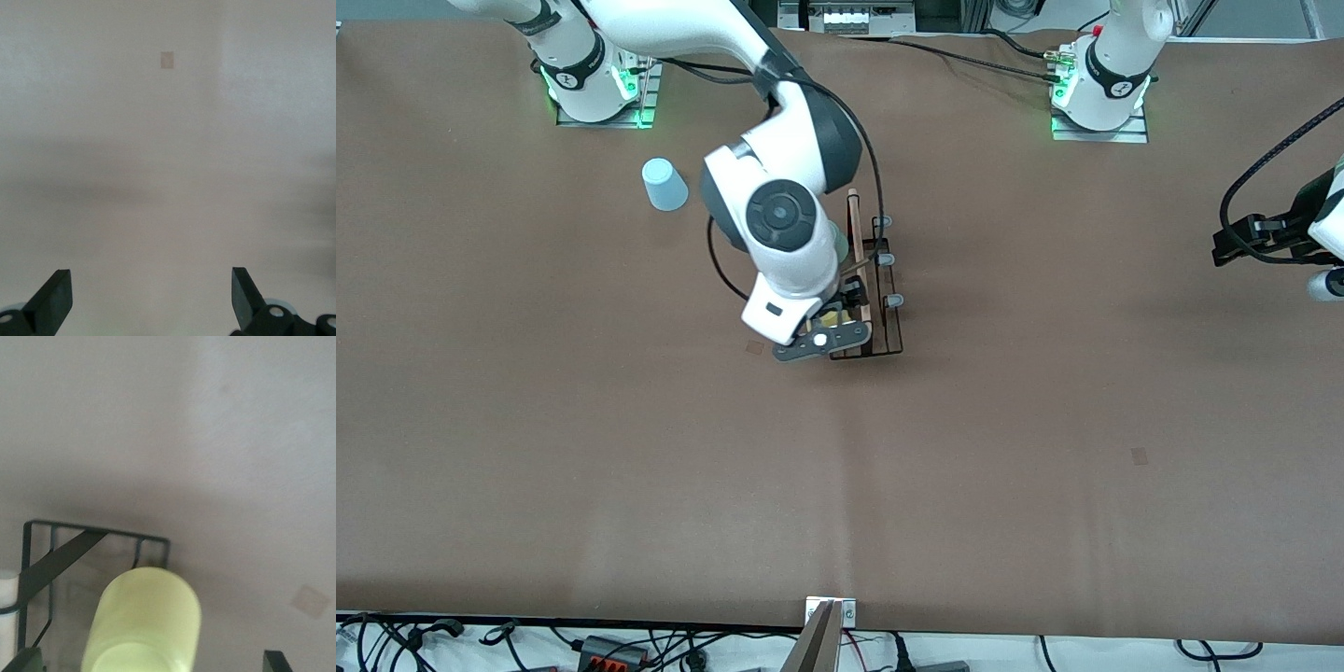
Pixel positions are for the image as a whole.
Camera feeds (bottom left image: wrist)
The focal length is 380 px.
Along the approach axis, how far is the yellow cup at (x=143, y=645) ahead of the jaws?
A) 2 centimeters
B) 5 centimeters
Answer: A) 2 centimeters
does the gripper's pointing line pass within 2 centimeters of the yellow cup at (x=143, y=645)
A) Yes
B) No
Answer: A) Yes
